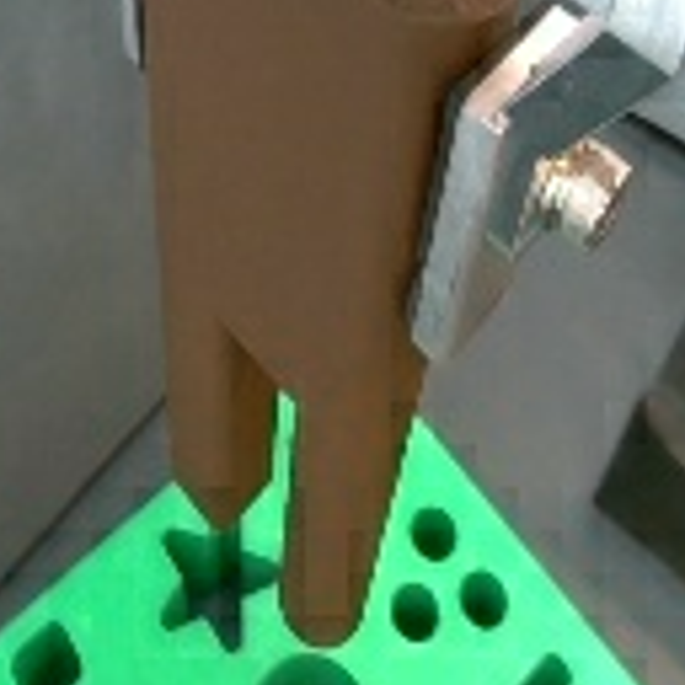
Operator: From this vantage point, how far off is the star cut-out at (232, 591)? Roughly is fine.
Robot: 16in, roughly.
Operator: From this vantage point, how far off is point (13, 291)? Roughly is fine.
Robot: 17in, roughly.
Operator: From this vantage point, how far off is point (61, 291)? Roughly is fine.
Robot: 17in, roughly.
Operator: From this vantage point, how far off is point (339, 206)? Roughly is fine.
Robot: 5in, roughly.
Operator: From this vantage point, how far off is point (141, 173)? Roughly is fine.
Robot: 18in, roughly.
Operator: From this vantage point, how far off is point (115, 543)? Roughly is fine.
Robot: 15in, roughly.
